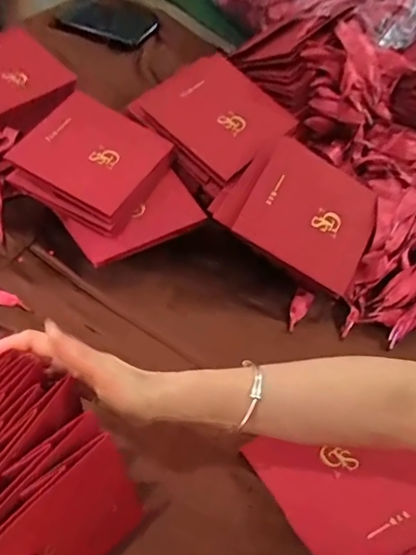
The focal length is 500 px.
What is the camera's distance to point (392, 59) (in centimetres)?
75.6

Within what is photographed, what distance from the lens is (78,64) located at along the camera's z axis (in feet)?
2.77

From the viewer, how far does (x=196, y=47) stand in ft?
2.94

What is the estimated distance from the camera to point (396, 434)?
0.37 metres

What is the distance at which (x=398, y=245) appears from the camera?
61.1 cm

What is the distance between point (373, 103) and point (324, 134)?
6.5 cm

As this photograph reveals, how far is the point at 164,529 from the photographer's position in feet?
1.32

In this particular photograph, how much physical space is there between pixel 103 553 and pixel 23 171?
40.8 cm

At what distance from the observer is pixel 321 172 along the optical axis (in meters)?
0.63

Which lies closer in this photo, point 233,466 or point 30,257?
point 233,466

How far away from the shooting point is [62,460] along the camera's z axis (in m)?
0.29

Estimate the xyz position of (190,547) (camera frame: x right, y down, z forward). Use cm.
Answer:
(-1.4, 23.5, 39.9)

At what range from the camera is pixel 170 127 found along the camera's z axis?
0.63 metres

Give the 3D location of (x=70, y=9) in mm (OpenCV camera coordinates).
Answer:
(-242, -441, 911)

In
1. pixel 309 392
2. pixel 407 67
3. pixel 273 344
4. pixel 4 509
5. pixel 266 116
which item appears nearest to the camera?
pixel 4 509

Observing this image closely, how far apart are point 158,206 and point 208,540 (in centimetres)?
36.2

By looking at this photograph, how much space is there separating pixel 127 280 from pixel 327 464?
285 mm

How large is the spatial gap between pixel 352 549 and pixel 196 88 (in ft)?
1.76

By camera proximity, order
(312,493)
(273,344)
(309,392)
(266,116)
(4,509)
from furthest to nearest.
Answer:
(266,116) → (273,344) → (312,493) → (309,392) → (4,509)

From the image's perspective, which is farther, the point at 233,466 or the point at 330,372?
the point at 233,466

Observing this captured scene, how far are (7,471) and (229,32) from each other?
35.97 inches

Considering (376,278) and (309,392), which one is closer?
(309,392)

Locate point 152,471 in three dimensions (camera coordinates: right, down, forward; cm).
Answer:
(-5.2, 18.1, 43.6)
